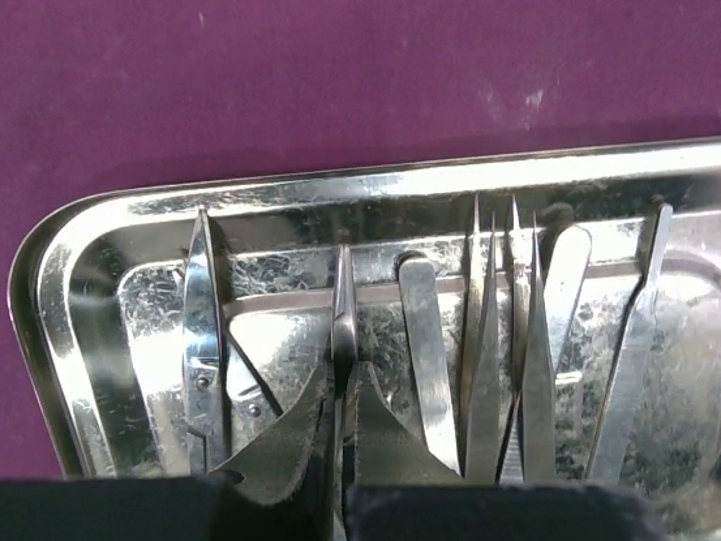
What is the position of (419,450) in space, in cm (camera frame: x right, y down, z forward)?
(1.0, 3.0, 8.3)

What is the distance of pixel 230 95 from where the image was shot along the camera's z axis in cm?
13.3

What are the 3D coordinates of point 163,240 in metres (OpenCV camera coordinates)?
(-0.054, -0.008, 0.141)

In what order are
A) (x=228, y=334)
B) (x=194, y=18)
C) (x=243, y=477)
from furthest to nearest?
(x=228, y=334) > (x=194, y=18) > (x=243, y=477)

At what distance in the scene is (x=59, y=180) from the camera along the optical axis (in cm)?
13.8

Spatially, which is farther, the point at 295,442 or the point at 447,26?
the point at 447,26

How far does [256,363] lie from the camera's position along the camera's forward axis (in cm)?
15.2

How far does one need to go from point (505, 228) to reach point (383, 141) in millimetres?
41

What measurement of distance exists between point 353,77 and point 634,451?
0.15m

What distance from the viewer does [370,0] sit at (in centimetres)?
12.7

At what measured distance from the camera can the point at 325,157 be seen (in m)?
0.14

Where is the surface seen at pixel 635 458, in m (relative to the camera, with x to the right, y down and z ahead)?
(0.092, 0.063, 0.165)

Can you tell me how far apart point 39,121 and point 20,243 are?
34mm

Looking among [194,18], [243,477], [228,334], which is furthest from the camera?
[228,334]

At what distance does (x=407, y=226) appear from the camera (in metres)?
0.14

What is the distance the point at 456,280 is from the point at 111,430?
0.12m

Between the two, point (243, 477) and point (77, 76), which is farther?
point (77, 76)

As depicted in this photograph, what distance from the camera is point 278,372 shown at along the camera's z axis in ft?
0.50

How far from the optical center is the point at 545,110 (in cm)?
13.5

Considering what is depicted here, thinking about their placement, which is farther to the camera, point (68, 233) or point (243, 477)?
point (68, 233)

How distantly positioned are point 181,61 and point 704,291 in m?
0.16

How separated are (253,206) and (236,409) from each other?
0.06m

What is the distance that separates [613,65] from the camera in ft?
0.43
